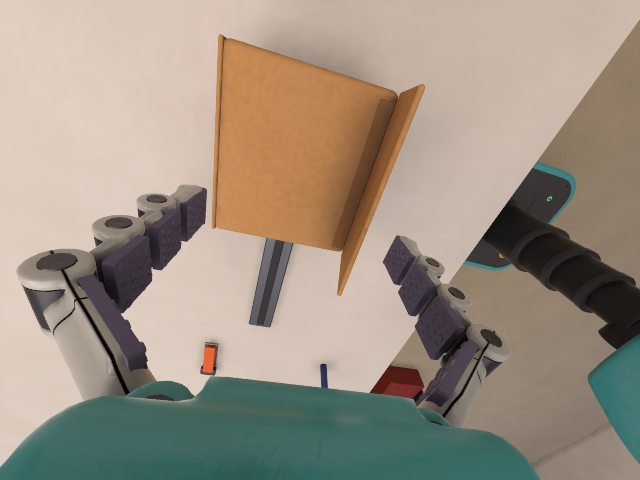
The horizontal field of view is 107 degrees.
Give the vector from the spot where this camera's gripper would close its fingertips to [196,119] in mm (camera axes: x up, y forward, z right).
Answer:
(144, 151, -145)

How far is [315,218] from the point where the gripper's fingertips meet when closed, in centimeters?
9.6

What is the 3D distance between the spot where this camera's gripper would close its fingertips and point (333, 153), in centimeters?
9.7

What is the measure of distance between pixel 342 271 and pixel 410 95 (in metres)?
0.140

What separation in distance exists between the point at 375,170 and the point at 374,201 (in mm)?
46

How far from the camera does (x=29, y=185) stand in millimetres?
333

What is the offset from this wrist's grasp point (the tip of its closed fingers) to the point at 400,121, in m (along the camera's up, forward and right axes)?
(0.069, 0.004, 0.061)

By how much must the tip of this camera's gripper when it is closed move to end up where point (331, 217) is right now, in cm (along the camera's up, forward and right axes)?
(1.6, 9.5, 2.2)

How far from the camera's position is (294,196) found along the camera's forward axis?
0.231 metres

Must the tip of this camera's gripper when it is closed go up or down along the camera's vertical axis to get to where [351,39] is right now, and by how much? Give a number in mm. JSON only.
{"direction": "up", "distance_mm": 216}

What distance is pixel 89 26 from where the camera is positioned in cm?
25.2

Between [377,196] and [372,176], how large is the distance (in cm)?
4.9

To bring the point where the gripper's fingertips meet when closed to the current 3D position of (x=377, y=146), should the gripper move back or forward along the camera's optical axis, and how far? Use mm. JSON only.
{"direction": "forward", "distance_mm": 60}

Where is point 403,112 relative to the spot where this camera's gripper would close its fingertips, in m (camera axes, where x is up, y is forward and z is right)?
(0.074, 0.003, 0.063)

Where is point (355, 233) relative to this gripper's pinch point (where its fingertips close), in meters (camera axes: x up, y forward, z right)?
(-0.001, 0.056, 0.040)

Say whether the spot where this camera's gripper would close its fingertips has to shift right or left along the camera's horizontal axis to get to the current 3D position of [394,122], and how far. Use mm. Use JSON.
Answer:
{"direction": "right", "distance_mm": 64}

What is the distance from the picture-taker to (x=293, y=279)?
1.438ft

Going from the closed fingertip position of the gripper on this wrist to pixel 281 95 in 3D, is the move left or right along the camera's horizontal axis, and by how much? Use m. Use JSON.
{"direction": "left", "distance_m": 0.020}

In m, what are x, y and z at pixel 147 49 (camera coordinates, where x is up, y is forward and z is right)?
(0.209, 0.263, -0.189)

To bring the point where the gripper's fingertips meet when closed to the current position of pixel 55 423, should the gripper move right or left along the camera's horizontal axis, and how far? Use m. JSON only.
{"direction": "left", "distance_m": 0.024}
